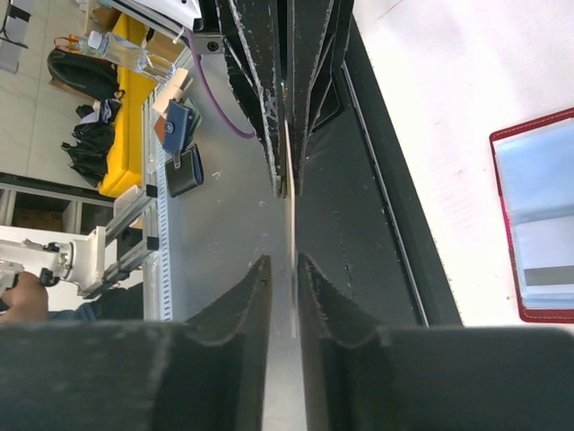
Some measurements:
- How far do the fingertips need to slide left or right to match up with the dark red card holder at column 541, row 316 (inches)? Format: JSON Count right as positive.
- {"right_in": 7.4}
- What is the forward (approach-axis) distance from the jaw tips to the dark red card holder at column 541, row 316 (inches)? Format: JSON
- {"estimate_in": 1.0}
